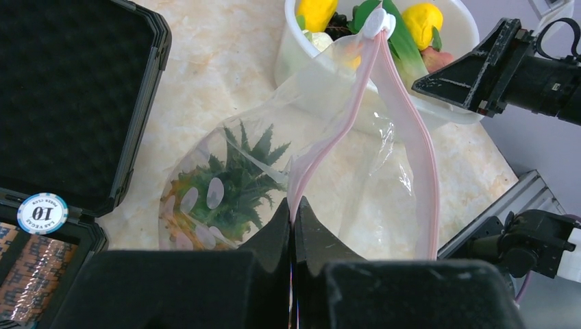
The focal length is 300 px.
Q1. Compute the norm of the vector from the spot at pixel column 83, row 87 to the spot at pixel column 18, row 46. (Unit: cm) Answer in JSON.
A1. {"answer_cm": 5.9}

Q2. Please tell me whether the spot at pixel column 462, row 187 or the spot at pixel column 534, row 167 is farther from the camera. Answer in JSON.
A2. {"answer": "spot at pixel column 534, row 167"}

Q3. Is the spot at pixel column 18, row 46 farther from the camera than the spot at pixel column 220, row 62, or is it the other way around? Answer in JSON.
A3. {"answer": "spot at pixel column 220, row 62"}

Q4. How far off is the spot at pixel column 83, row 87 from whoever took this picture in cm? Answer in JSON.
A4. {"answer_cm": 28.4}

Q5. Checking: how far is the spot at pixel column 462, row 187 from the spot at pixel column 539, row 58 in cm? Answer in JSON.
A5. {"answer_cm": 31.3}

